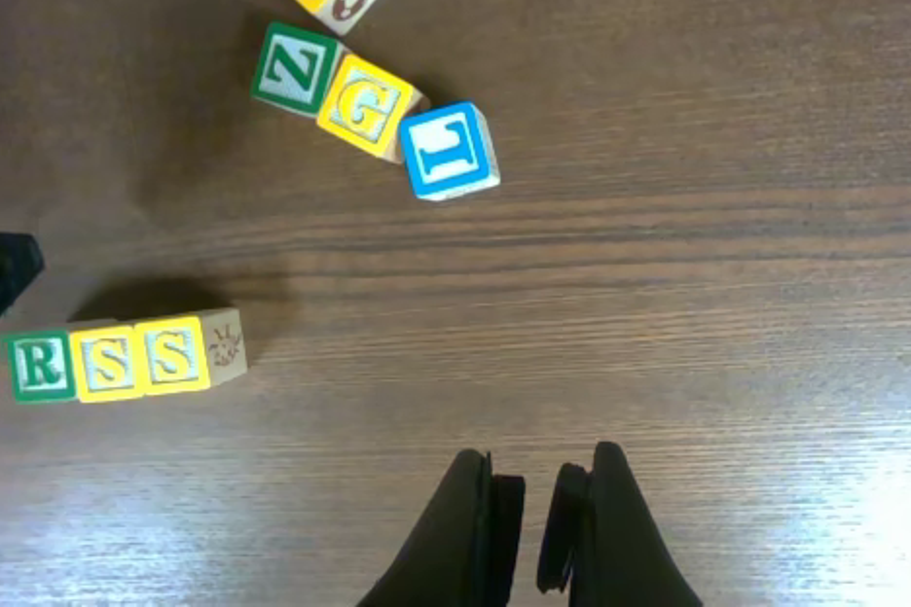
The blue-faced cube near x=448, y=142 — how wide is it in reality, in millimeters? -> 33 millimeters
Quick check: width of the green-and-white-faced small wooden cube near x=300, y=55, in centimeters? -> 3.0 centimeters
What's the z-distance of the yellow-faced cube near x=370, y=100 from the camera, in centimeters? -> 24.2 centimeters
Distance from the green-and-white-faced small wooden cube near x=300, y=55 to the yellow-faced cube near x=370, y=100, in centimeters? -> 3.4 centimeters
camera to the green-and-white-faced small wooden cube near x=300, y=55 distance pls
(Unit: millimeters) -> 245 millimeters
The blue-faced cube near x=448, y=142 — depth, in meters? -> 0.239 meters
